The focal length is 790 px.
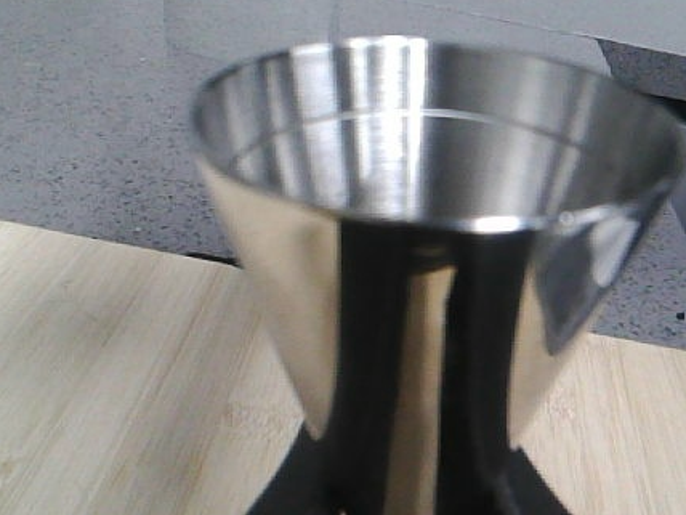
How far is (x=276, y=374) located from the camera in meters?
0.24

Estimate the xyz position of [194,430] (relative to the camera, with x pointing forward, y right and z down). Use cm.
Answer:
(21.6, -3.9, 4.6)

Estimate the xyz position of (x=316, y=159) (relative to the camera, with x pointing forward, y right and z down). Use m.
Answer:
(0.102, -0.003, -0.013)

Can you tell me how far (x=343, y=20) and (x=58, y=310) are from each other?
1.401 ft

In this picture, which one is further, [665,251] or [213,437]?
[665,251]

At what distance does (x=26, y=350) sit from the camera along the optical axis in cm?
23.2

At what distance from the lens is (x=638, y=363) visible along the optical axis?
0.27 metres

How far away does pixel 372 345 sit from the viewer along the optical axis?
68 millimetres

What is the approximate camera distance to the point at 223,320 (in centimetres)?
25.6

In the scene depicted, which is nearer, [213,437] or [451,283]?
[451,283]

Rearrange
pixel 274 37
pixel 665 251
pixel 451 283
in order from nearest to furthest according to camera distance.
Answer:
pixel 451 283 → pixel 665 251 → pixel 274 37

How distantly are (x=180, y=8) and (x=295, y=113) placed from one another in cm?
50.2

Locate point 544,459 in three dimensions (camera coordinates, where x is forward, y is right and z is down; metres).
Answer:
(0.222, 0.057, 0.057)

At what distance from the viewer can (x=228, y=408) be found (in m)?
0.22

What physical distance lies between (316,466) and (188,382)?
148 mm

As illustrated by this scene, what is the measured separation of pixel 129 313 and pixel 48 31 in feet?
0.99

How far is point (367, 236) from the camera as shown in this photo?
2.38 inches

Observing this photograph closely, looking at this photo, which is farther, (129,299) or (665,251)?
(665,251)

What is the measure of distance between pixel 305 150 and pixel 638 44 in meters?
0.68

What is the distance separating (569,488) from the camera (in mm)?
214

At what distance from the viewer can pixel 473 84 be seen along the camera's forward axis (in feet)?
0.33

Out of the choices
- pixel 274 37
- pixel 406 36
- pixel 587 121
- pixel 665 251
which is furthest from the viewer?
pixel 406 36
